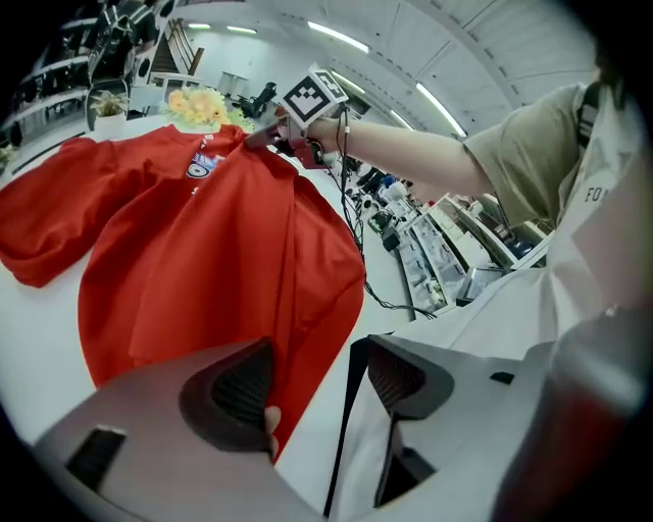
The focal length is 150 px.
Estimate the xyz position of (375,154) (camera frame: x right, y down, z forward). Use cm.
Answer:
(8.7, -17.7, 21.7)

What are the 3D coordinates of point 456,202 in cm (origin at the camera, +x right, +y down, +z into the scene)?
(228.2, -101.3, 205.7)

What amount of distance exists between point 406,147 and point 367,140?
63 millimetres

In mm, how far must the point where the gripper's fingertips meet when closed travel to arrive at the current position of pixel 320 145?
290

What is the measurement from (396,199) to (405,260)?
2293mm

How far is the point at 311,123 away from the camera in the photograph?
0.201 meters

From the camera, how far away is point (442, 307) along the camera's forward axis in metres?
1.444

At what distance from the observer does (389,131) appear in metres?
0.192

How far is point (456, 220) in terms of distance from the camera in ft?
6.243

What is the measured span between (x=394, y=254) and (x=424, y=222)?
83.5 cm

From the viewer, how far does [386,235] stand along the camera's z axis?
283.5cm

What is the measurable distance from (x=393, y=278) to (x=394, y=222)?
152.4cm

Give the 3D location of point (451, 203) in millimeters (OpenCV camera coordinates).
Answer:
(2259, -1025, 2161)

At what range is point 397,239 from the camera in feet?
8.801

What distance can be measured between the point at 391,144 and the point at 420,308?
2000 millimetres

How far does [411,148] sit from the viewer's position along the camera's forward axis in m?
0.188

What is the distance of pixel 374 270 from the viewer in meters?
2.064

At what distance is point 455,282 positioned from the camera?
1448 mm
